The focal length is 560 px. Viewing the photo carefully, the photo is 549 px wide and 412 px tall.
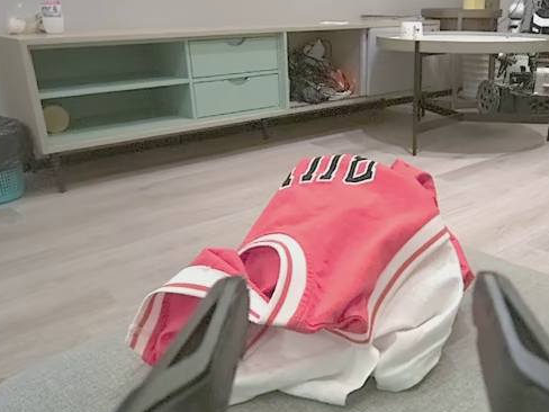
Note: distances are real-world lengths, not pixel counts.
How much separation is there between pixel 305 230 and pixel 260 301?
0.068 meters

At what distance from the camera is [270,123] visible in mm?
2945

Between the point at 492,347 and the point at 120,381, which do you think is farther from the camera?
the point at 120,381

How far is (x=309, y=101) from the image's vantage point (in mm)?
2656

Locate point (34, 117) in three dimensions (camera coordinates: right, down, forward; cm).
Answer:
(-77.1, -28.2, 194.0)

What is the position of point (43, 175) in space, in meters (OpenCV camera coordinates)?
(-0.882, -0.114, 2.291)

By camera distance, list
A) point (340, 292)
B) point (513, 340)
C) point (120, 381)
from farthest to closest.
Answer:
point (120, 381), point (340, 292), point (513, 340)

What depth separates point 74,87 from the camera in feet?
6.776

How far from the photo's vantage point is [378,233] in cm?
37.7

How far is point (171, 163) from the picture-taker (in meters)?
2.350

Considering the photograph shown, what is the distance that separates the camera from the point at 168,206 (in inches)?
73.65

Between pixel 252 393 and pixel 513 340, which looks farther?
pixel 252 393

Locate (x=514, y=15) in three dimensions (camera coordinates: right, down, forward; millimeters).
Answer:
(1275, -1018, 2871)

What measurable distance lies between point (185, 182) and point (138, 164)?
0.357m

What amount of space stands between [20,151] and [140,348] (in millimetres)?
1766

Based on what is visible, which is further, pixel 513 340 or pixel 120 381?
pixel 120 381

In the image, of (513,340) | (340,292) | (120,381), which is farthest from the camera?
(120,381)

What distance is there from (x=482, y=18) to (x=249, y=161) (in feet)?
5.475

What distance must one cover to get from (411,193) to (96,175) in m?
2.019

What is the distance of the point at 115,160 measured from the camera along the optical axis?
245.1 centimetres

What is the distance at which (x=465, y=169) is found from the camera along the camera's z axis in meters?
2.108

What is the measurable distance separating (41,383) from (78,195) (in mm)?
1686

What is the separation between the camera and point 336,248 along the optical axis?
0.371m
